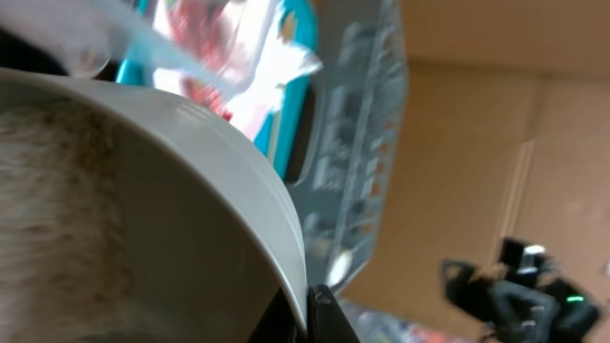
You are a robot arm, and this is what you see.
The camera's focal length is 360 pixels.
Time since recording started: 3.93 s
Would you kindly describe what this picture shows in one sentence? A close-up, tilted view shows a pale, rounded container with grainy, light brown contents, with a dark gripper tip at its rim and blurry teal, grey and brown items behind it.
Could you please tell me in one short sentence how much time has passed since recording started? 3.93 seconds have passed since recording started.
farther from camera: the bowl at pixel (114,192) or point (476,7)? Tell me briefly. Looks like point (476,7).
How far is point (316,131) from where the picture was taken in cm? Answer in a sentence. It's roughly 53.9 centimeters from the lens.
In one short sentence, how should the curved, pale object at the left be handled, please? Please keep it level and move it gently so that nothing inside spills.
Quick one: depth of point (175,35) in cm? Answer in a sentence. It's roughly 25.1 centimeters from the lens.
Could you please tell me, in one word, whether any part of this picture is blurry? Yes
